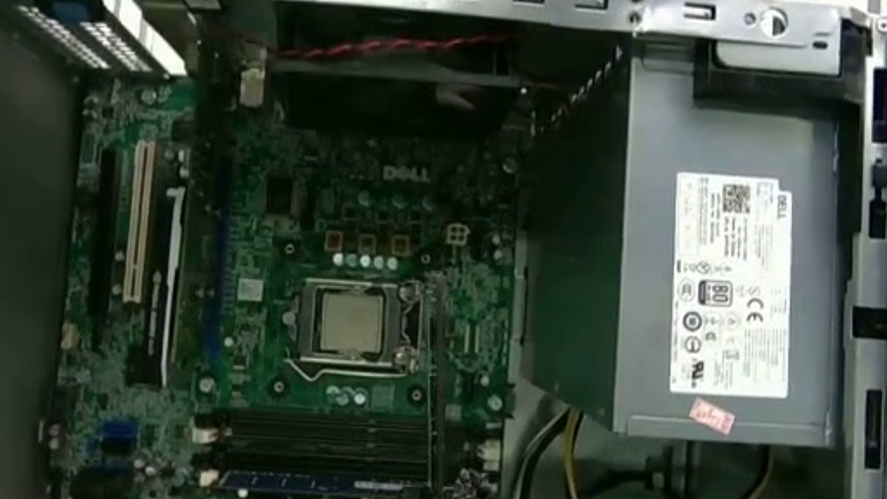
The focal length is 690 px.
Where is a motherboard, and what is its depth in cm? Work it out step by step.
Pixel: (291, 293)
Edge pixels: (68, 285), (519, 335)
Span in pixels = √((519 - 68)² + (335 - 285)²) = 454 px
Actual span ≈ 25.0 cm
Depth = focal length × actual span / span in pixels = 690 × 25.0 / 454 = 38.0 cm
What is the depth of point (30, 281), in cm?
33.9
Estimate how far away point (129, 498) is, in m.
0.364
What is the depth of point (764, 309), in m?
0.242
